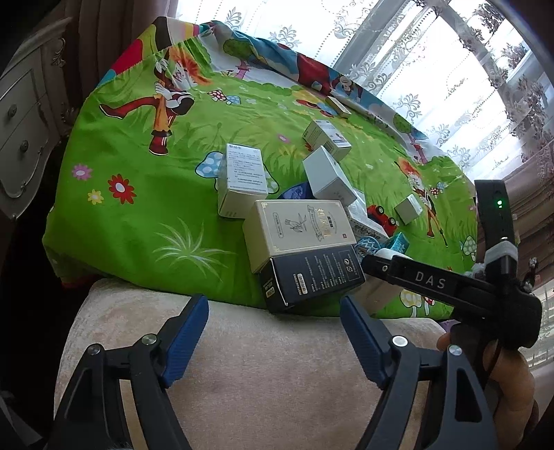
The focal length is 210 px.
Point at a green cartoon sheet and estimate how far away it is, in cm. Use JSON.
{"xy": [133, 213], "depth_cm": 17.3}
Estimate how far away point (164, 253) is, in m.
0.17
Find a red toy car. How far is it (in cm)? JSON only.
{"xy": [376, 211], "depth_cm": 26.6}
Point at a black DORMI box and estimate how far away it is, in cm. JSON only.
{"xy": [293, 278], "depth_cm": 15.5}
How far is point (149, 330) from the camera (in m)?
0.11
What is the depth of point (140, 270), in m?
0.16
